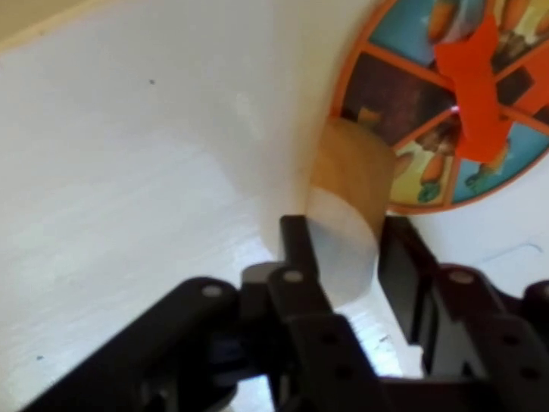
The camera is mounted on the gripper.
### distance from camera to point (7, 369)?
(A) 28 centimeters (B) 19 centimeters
B

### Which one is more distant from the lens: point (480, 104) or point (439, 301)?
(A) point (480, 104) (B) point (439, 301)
A

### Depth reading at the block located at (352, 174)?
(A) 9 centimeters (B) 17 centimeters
B

